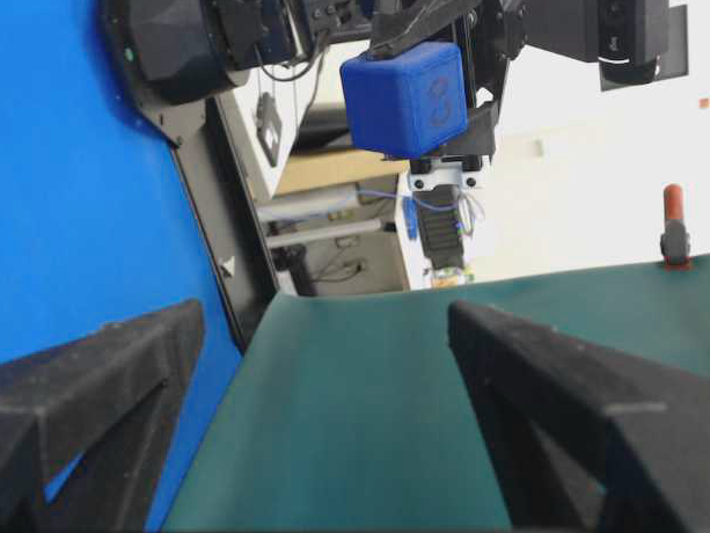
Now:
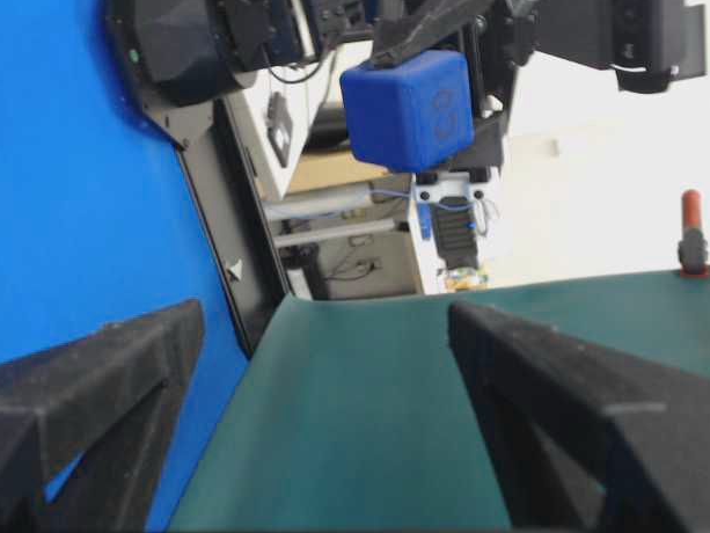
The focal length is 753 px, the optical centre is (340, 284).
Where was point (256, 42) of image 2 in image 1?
[249, 41]
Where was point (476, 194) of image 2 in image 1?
[469, 181]
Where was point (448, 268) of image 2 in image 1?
[435, 268]
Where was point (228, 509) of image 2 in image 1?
[226, 501]
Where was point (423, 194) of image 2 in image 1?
[417, 182]
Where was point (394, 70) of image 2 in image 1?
[392, 60]
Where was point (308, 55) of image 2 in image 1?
[299, 54]
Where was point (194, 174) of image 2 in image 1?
[187, 172]
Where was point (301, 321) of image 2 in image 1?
[294, 318]
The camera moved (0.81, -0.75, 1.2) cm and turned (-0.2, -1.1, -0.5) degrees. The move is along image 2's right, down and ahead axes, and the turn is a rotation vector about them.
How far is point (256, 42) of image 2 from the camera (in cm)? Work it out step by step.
Same point in image 1: (249, 41)
Lens distortion: small
With the camera's turn undone = (249, 41) rotated by (0.2, 1.1, 0.5) degrees = (266, 38)
Parallax in x = 266 - 256 = 10 px
Pixels from centre = 266 - 340 = -74 px
Depth = (focal length * move right - pixels from centre * move ahead) / parallax = (753 * 0.81 - (-74) * 1.2) / 10 = (609.93 - (-88.8)) / 10 = 698.73 / 10 = 69.9 cm
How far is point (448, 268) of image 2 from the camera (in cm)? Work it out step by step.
Same point in image 1: (435, 268)
Lens distortion: small
With the camera's turn undone = (435, 268) rotated by (0.2, 1.1, 0.5) degrees = (450, 266)
Parallax in x = 450 - 448 = 2 px, too small to triangulate
Depth by eye: about 249.3 cm
